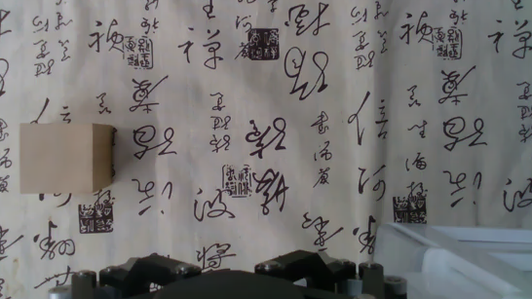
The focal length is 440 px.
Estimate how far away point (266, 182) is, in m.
0.421
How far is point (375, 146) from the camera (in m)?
0.420
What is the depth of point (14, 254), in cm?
41.7
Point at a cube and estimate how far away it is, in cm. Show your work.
Pixel: (64, 148)
Endpoints: (20, 158), (111, 158)
Span in pixels = 111 - 20 = 91 px
True span ≈ 7.4 cm
Depth = focal length · true span / span in pixels = 440 · 7.4 / 91 = 35.8 cm
